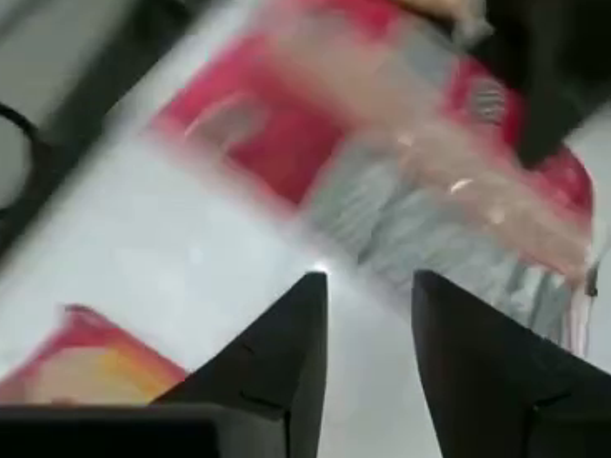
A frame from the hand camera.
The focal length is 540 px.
Operator: Estimate the true distance between the spot at pixel x=132, y=214 and the spot at pixel x=37, y=260. Answer in a sentence.
Robot: That's roughly 3.1 inches.
Operator: How far does the camera sit from the spot at pixel x=132, y=214? Tell me briefly.
Robot: 17.6 inches from the camera.
Operator: For this photo, is the spot at pixel x=37, y=260 or the spot at pixel x=541, y=140 closer to the camera? Tell me briefly.
Robot: Closer: the spot at pixel x=541, y=140
Operator: what depth is the spot at pixel x=62, y=350 at
Answer in a sentence.
Robot: Its depth is about 14.3 inches.
Operator: The spot at pixel x=598, y=2 closer than the spot at pixel x=183, y=260?
Robot: Yes.
